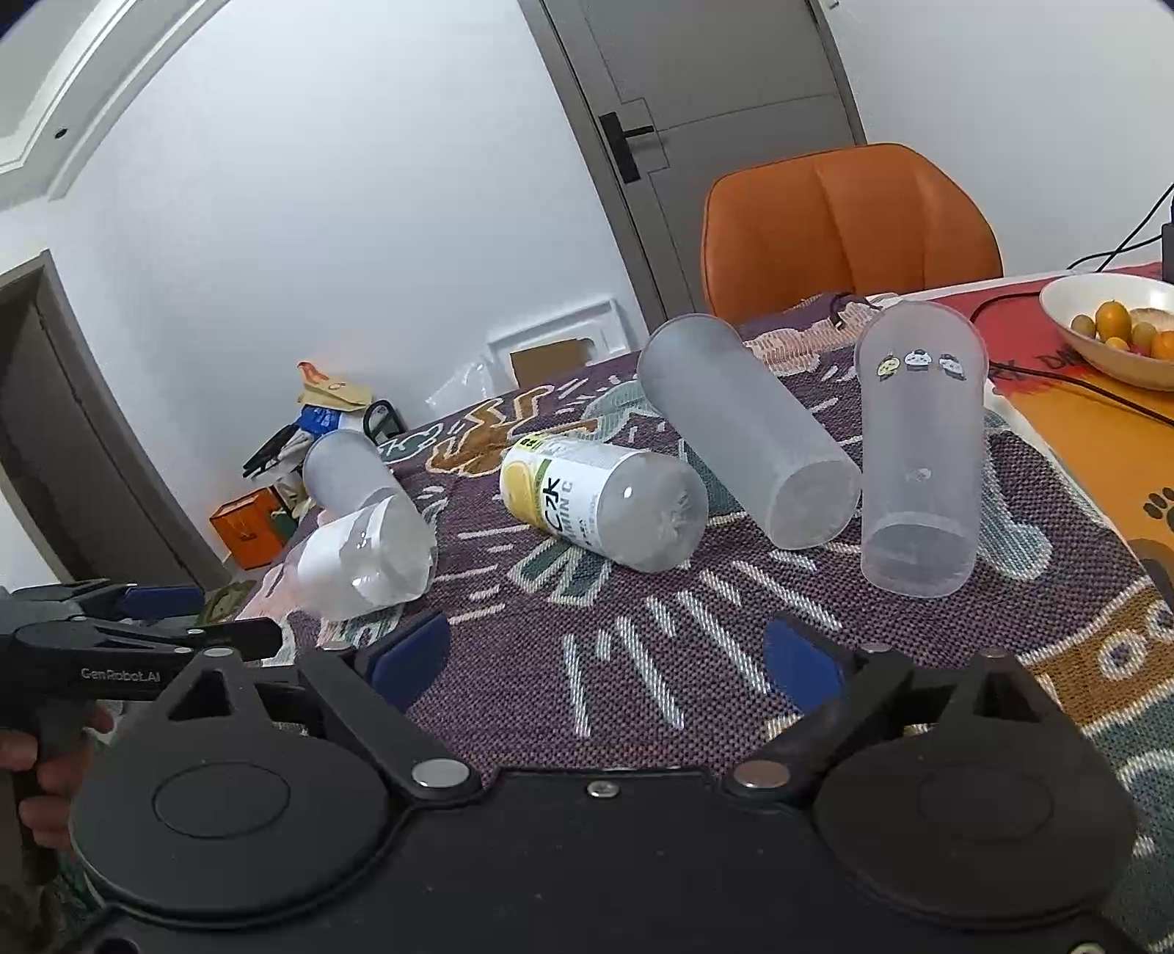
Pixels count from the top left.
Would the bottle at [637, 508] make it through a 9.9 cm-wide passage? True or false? true
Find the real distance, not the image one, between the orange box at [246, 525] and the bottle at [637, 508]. around 249.4 cm
